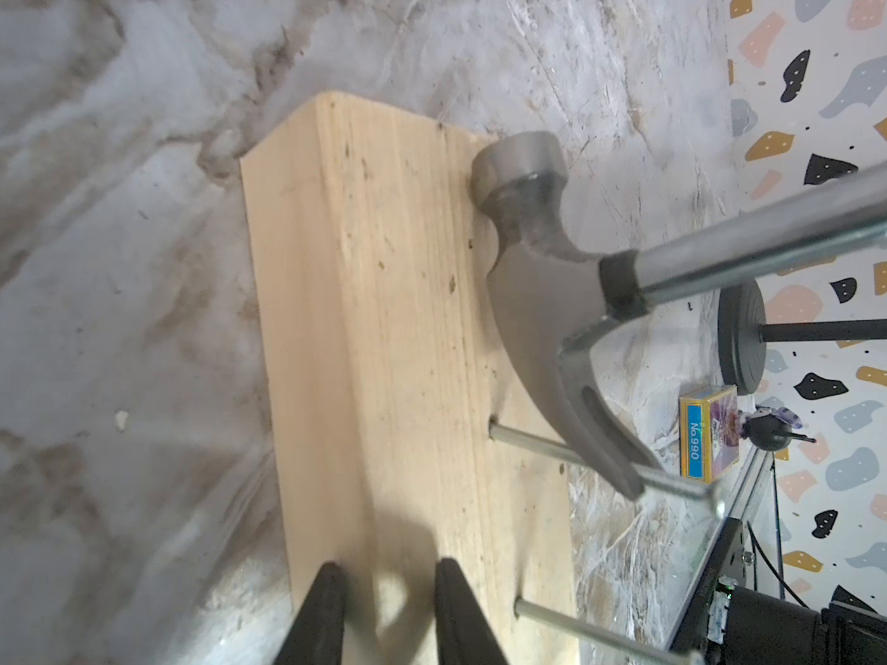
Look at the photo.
Which of the black stand located at (742, 334) and the pale wooden block located at (380, 341) sits nearer to my fingertips? Reply in plain English.
That's the pale wooden block.
